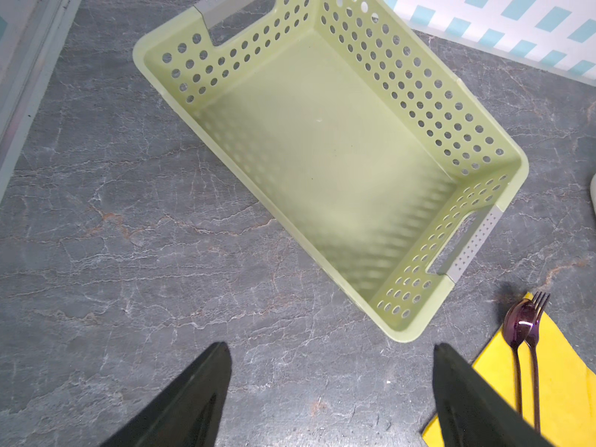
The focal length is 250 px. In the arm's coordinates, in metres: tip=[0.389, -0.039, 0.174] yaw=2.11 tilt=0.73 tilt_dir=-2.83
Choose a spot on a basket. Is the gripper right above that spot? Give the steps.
Basket: pixel (351, 131)
Going straight down, the gripper lands at: (294, 311)
Offset right in the picture: about 0.061 m
Offset up in the picture: about 0.190 m
Picture right, in the arm's axes = (cos(yaw), sin(yaw)) = (cos(2.11), sin(2.11)) = (-0.513, 0.858)
Picture up, in the arm's axes = (-sin(yaw), cos(yaw)) = (-0.858, -0.513)
Move = offset right * picture right + offset up * picture up = 0.061 * (-0.513, 0.858) + 0.190 * (-0.858, -0.513) = (-0.194, -0.045) m
Goal = tip + move = (0.389, -0.039) + (-0.194, -0.045) = (0.195, -0.084) m
Distance to move = sqrt((-0.194)^2 + (-0.045)^2) = 0.199 m
Lined up (within 0.02 m)? 0.199 >= 0.02, so no
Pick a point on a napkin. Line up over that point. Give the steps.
Napkin: pixel (582, 416)
Going straight down, the gripper lands at: (294, 311)
Offset right in the picture: about 0.332 m
Offset up in the picture: about -0.117 m
Picture right, in the arm's axes = (cos(yaw), sin(yaw)) = (cos(2.11), sin(2.11)) = (-0.513, 0.858)
Picture up, in the arm's axes = (-sin(yaw), cos(yaw)) = (-0.858, -0.513)
Move = offset right * picture right + offset up * picture up = 0.332 * (-0.513, 0.858) + (-0.117) * (-0.858, -0.513) = (-0.070, 0.345) m
Goal = tip + move = (0.389, -0.039) + (-0.070, 0.345) = (0.319, 0.306) m
Distance to move = sqrt((-0.070)^2 + 0.345^2) = 0.352 m
Lined up before the move (within 0.02 m)? 0.352 >= 0.02, so no
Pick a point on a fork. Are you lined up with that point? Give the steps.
Fork: pixel (539, 301)
Going straight down, the gripper lands at: (294, 311)
Offset right in the picture: about 0.284 m
Offset up in the picture: about 0.004 m
Picture right, in the arm's axes = (cos(yaw), sin(yaw)) = (cos(2.11), sin(2.11)) = (-0.513, 0.858)
Picture up, in the arm's axes = (-sin(yaw), cos(yaw)) = (-0.858, -0.513)
Move = offset right * picture right + offset up * picture up = 0.284 * (-0.513, 0.858) + 0.004 * (-0.858, -0.513) = (-0.149, 0.242) m
Goal = tip + move = (0.389, -0.039) + (-0.149, 0.242) = (0.240, 0.203) m
Distance to move = sqrt((-0.149)^2 + 0.242^2) = 0.284 m
Lined up (within 0.02 m)? 0.284 >= 0.02, so no
